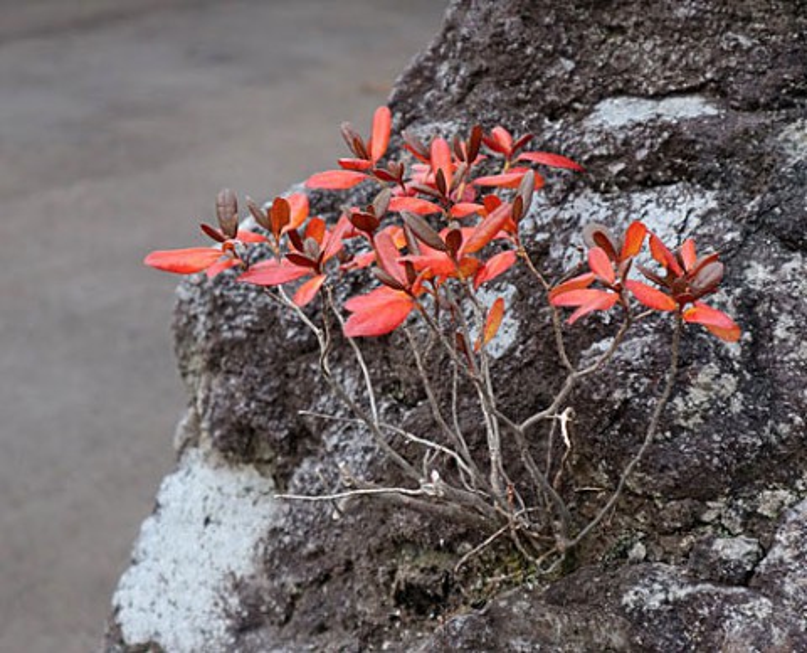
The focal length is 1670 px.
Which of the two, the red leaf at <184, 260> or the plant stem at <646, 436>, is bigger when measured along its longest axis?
plant stem
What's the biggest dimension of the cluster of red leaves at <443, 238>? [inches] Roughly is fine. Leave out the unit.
10
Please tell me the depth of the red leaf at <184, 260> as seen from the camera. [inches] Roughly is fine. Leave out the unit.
28
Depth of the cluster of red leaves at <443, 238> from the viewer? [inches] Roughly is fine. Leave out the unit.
27
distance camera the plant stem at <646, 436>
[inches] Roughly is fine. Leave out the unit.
29
